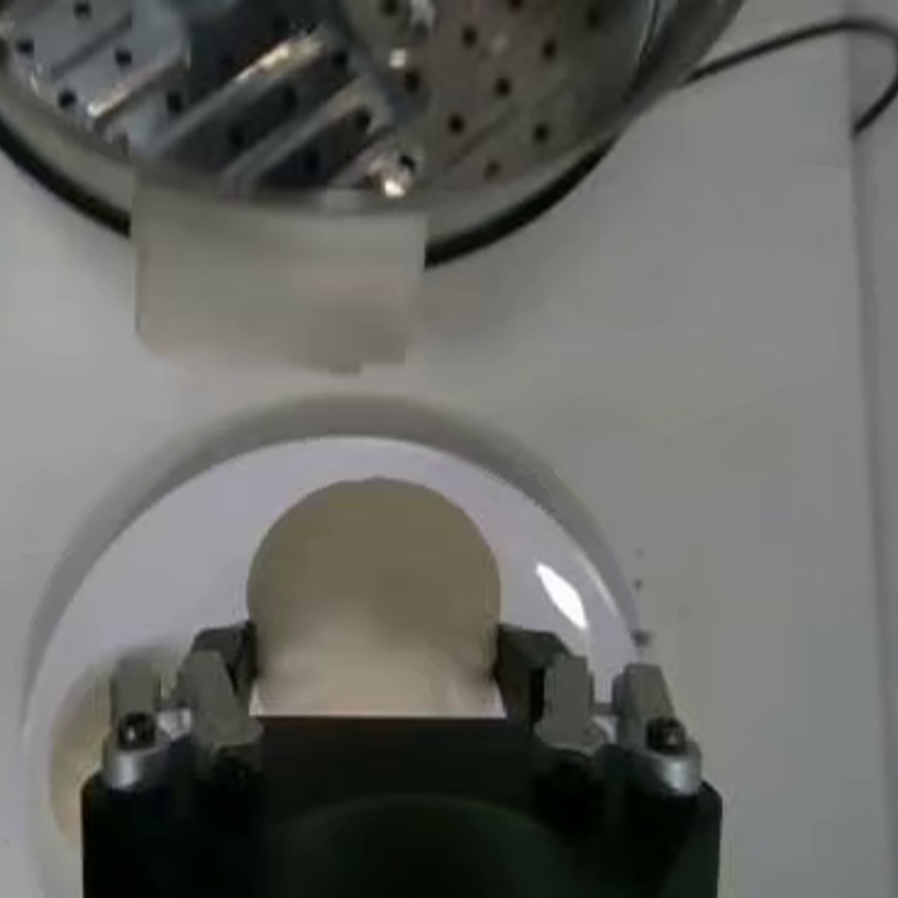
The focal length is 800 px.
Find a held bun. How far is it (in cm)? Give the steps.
Location: (374, 591)
Edges: (247, 597), (501, 597)
Apparent size = 501 - 247 = 254 px
Actual size: about 7.3 cm
Depth = focal length * actual size / apparent size = 800 * 7.3 / 254 = 23.0 cm
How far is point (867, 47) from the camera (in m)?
0.487
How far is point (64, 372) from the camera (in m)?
0.414
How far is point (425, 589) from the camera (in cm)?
22.7
